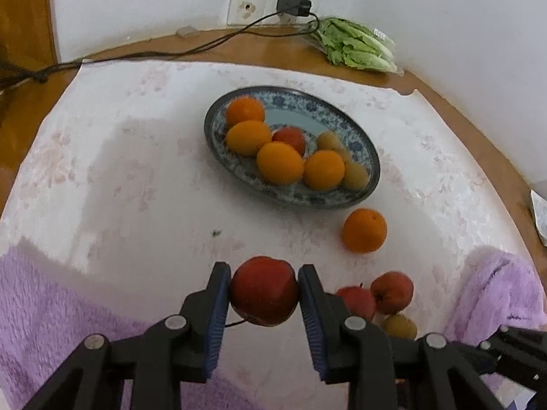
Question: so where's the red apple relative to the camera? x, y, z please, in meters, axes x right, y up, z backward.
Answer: (0.001, -0.036, -0.103)

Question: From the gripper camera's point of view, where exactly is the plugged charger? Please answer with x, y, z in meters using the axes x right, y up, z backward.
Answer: (0.067, 0.407, -0.458)

